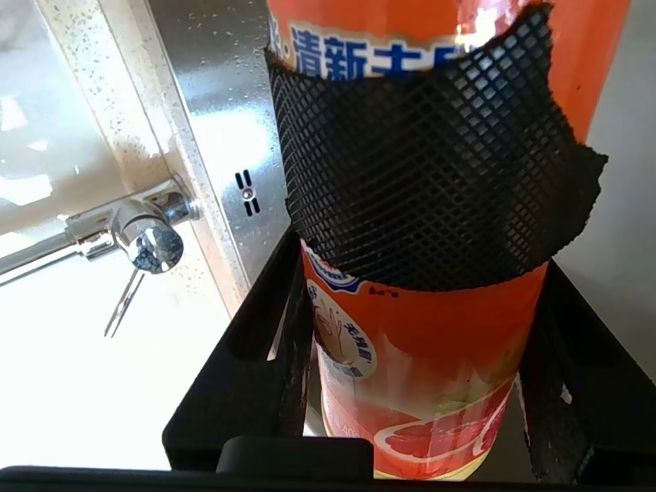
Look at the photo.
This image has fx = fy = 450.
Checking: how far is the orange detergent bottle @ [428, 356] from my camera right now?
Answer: 8.6 centimeters
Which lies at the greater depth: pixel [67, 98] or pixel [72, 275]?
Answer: Pixel [72, 275]
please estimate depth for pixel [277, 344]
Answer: 9.7 centimeters
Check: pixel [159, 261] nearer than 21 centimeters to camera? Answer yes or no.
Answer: No
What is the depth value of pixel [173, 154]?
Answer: 44.2 centimeters
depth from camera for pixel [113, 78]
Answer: 43.5 centimeters
